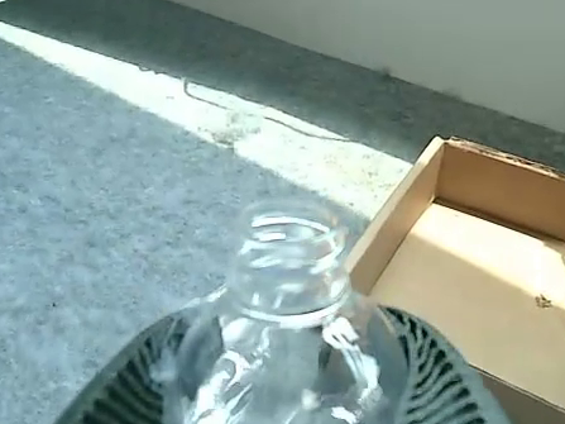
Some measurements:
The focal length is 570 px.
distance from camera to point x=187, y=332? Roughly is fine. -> Approximately 11 cm.
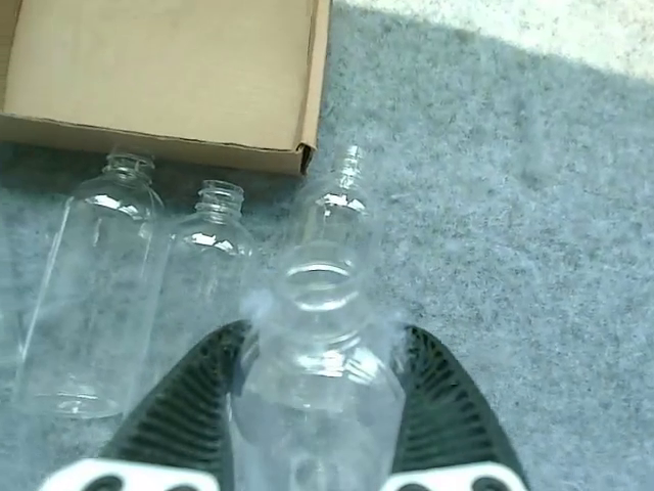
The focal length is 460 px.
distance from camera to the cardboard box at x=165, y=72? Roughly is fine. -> Approximately 22 cm.
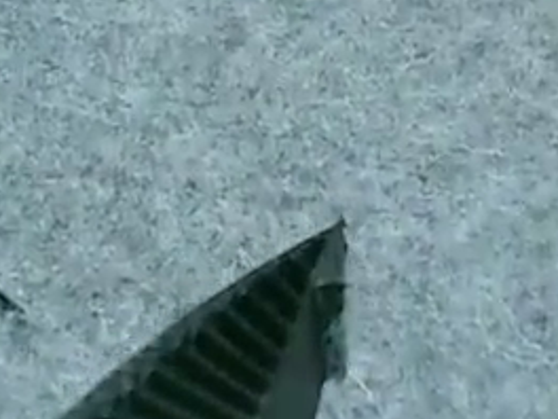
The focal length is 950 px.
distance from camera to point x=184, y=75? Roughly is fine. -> Approximately 20 cm.
